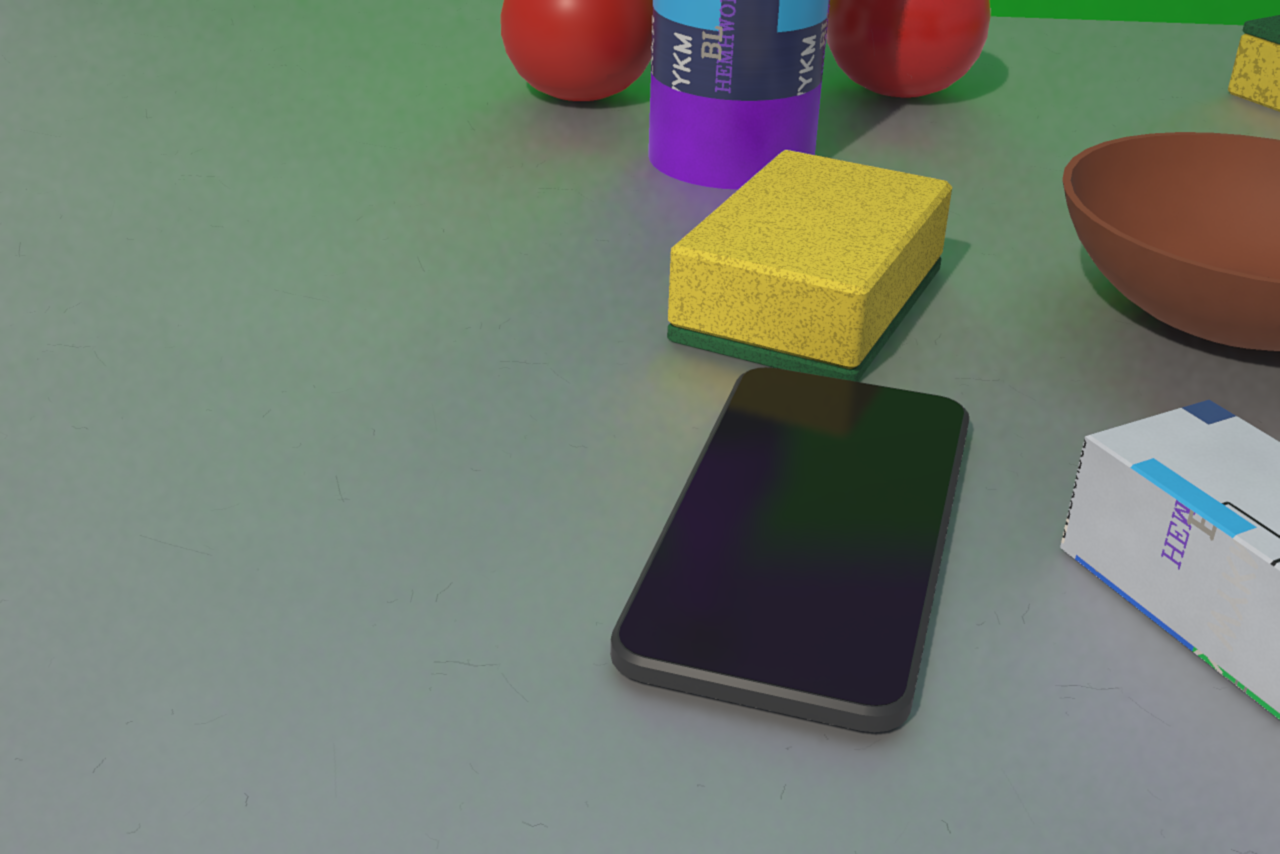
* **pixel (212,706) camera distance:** 34.6 cm
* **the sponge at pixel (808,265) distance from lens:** 48.1 cm
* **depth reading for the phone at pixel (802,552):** 39.1 cm
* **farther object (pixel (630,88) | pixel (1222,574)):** pixel (630,88)
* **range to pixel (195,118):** 68.8 cm
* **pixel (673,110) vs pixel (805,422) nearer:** pixel (805,422)
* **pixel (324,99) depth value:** 71.6 cm
